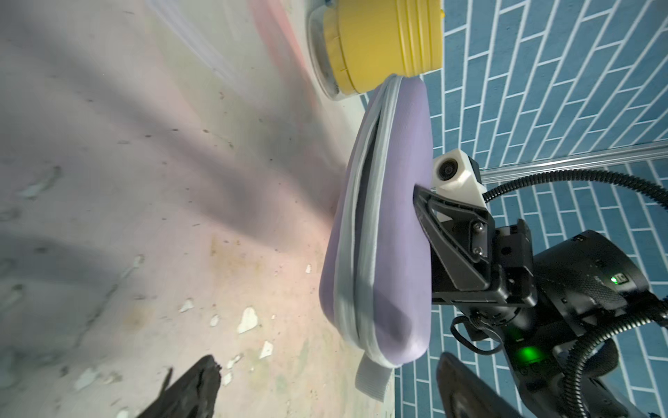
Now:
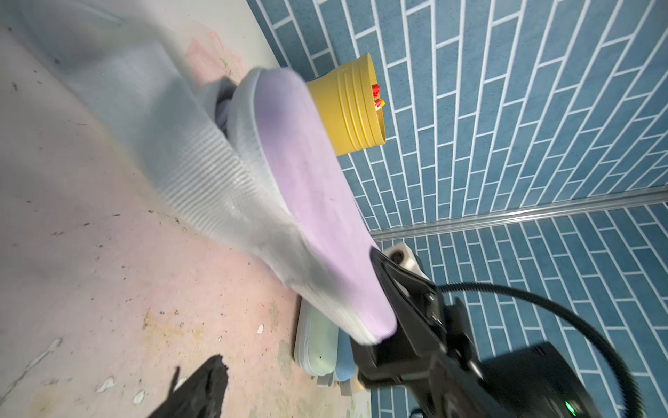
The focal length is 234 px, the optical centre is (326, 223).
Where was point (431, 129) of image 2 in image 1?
[484, 56]
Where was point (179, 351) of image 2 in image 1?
[243, 281]
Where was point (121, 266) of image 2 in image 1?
[186, 189]
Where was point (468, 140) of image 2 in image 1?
[526, 71]
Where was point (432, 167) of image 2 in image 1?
[477, 107]
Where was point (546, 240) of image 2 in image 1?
[594, 191]
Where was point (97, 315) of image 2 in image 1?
[170, 237]
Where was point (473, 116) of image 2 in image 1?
[539, 37]
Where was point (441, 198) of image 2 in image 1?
[481, 144]
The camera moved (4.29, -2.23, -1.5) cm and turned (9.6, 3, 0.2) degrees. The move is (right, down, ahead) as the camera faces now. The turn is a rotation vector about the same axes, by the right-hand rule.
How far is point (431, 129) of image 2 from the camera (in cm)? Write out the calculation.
In image 1: (484, 56)
Lens distortion: small, but non-square pixels can throw off triangulation
Depth by eye ≈ 52.7 cm
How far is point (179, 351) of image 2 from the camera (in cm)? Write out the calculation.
In image 1: (243, 281)
Lens distortion: small, but non-square pixels can throw off triangulation
Depth by eye ≈ 18.4 cm
